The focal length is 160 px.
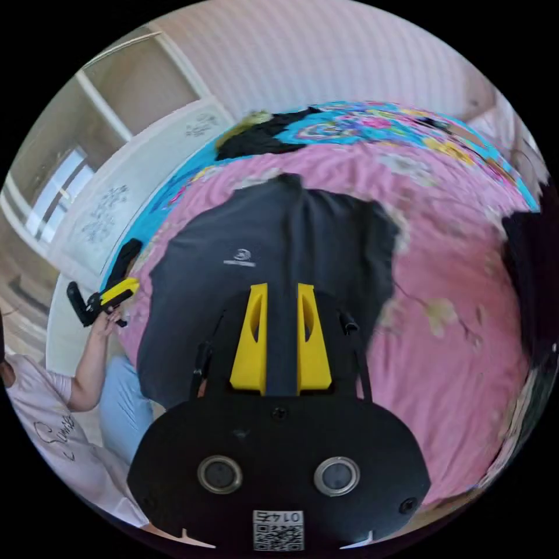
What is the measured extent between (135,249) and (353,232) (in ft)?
2.800

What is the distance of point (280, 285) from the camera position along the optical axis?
10.17 inches

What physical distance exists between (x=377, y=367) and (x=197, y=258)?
40.1 centimetres

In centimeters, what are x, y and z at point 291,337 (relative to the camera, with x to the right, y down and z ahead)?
(1.4, 7.1, 21.8)

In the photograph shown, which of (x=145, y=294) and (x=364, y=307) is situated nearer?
(x=364, y=307)

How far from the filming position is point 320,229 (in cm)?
27.7

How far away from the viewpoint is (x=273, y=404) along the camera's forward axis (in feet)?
0.152

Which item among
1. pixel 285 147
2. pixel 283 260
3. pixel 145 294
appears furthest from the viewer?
pixel 285 147

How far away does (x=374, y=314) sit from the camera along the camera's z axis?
19.2cm

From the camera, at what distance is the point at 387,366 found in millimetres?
160

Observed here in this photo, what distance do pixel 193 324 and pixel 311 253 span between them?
25.2 centimetres

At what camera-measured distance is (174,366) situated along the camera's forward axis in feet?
0.853

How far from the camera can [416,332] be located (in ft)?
0.529

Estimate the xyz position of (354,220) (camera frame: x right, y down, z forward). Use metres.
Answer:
(0.132, -0.117, 0.263)

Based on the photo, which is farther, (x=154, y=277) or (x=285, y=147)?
(x=285, y=147)

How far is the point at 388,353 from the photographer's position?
165 millimetres

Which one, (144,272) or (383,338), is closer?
(383,338)

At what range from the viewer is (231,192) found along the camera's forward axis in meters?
0.441

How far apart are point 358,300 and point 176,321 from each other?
339 millimetres

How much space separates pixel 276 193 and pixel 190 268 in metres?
0.270

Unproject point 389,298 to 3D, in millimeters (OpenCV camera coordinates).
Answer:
(147, 17, 193)

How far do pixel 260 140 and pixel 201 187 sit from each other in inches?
15.12

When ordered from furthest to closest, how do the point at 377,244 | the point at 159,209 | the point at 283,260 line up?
the point at 159,209 > the point at 283,260 > the point at 377,244
